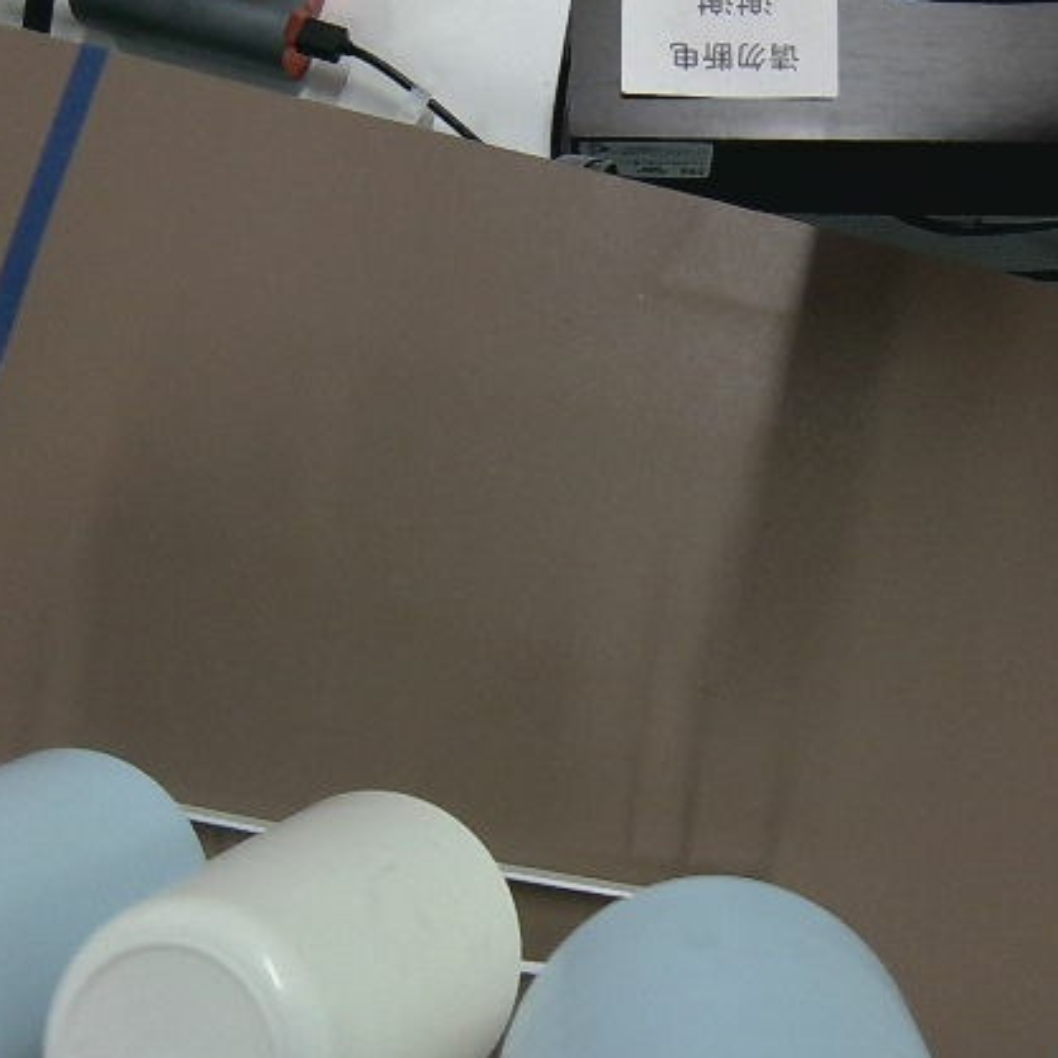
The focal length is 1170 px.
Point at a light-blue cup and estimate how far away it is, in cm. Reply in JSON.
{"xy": [714, 1026], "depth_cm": 15.2}
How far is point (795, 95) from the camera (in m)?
0.429
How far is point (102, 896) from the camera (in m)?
0.244
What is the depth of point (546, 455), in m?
0.381
